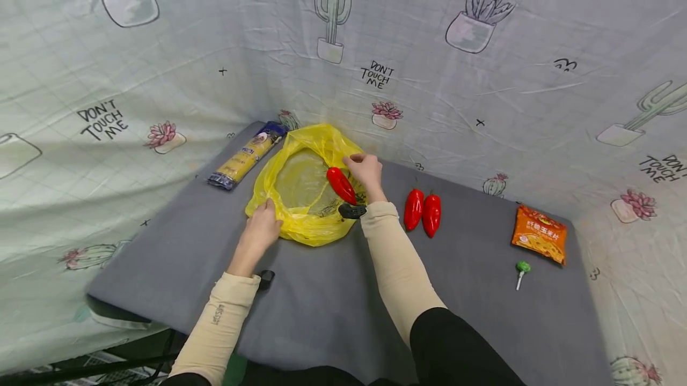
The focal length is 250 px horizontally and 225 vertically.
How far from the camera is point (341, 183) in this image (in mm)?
658

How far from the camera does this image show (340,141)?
672mm

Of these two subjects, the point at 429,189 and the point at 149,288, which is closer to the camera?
the point at 149,288

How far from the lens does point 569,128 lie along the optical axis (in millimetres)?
531

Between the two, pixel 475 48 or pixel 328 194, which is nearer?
pixel 475 48

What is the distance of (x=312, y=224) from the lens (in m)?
0.569

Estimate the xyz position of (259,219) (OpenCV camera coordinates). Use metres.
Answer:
(-0.163, 0.052, 0.472)

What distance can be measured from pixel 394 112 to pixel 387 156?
16.6 cm

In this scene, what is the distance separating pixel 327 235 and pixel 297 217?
0.086 metres

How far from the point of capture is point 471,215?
68.8 centimetres

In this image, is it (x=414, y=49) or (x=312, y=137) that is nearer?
(x=414, y=49)

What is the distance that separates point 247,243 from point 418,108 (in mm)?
501

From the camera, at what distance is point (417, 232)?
24.64 inches

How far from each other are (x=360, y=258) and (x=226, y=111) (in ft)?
1.712

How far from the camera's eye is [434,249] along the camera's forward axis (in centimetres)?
60.4

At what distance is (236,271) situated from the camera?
408mm

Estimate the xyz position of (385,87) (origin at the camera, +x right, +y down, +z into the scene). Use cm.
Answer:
(9.2, -27.8, 59.1)

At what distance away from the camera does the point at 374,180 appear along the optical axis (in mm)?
508

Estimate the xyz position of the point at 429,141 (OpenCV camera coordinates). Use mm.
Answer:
(223, -159, 672)

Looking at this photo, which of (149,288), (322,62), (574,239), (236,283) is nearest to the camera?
(236,283)

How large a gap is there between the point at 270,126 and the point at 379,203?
44.5cm

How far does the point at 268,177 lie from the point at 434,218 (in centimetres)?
43.3

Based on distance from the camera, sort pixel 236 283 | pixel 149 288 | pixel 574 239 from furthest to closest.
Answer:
pixel 574 239 > pixel 149 288 > pixel 236 283
